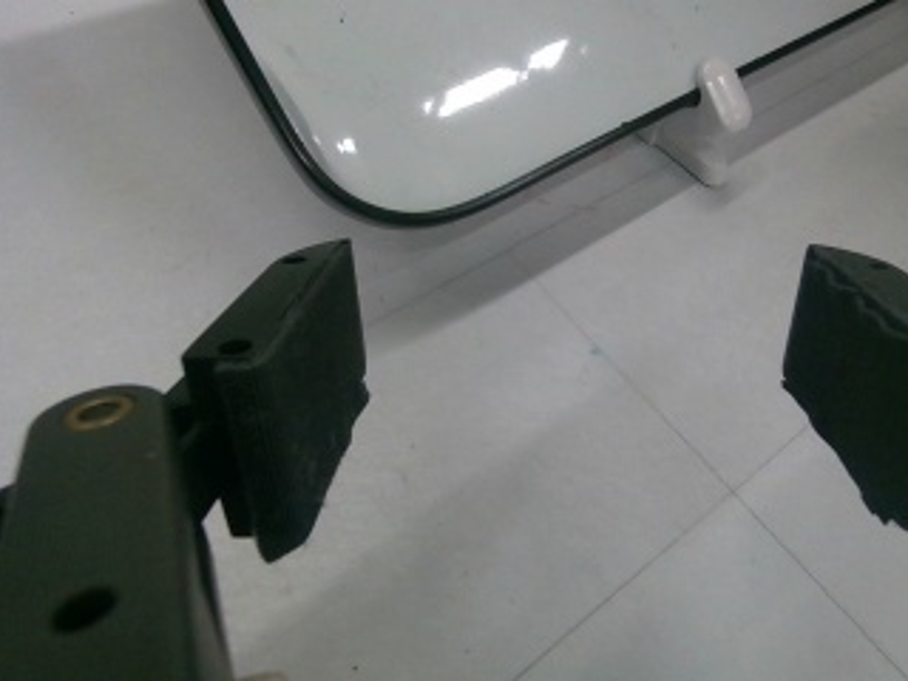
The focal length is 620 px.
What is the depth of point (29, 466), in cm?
6.3
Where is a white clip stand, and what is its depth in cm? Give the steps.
Position in the image: (690, 134)
Edges: (679, 162), (742, 89)
Apparent size = sqrt((742 - 679)**2 + (162 - 89)**2) = 96 px
Physical size ~ 3.1 cm
Distance from the camera = focal length * physical size / apparent size = 620 * 3.1 / 96 = 20.0 cm
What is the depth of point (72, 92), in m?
0.215
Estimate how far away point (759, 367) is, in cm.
16.6
